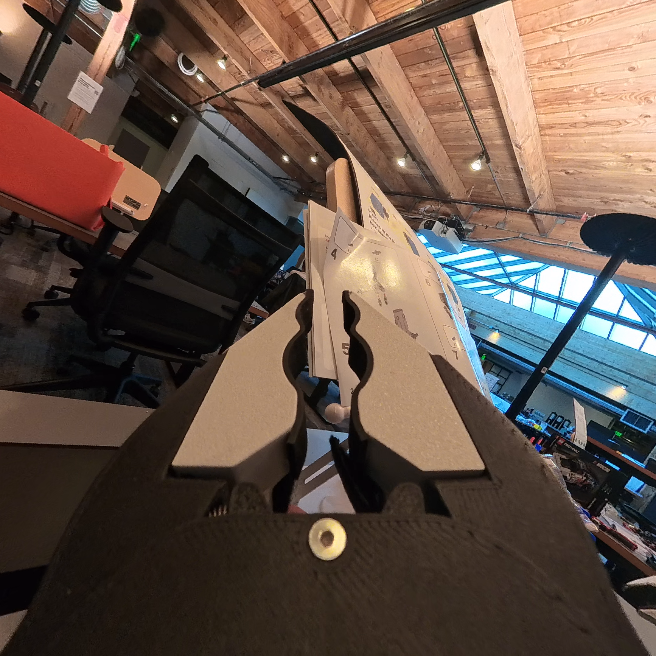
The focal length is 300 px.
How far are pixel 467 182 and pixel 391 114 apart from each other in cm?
149.6

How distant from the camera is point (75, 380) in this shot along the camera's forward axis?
1.220m

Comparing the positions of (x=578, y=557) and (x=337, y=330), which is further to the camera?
(x=337, y=330)

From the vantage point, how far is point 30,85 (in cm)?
199.8

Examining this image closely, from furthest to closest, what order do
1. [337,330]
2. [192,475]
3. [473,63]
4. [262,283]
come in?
1. [473,63]
2. [262,283]
3. [337,330]
4. [192,475]

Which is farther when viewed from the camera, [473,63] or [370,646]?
[473,63]

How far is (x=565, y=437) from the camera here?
1.740 metres

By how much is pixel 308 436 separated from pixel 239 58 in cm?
581.0

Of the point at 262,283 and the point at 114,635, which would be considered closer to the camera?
the point at 114,635

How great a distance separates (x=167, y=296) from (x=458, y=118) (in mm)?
3938

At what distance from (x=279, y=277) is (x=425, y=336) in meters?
4.382

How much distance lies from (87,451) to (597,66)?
367.6 cm

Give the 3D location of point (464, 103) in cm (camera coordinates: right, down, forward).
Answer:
(141.7, -232.9, 316.4)

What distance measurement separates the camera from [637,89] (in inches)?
90.44

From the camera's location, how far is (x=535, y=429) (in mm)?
4735

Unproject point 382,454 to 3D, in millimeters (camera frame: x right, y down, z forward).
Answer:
(12, 28, 68)

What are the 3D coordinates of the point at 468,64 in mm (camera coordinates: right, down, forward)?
(1310, -2463, 2847)

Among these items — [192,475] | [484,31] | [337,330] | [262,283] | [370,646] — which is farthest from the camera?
[484,31]

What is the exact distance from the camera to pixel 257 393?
81 mm

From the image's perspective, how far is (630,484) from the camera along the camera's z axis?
15.413 feet

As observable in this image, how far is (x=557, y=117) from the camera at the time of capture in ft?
9.320

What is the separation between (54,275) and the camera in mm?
2342

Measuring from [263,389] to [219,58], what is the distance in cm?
672.6
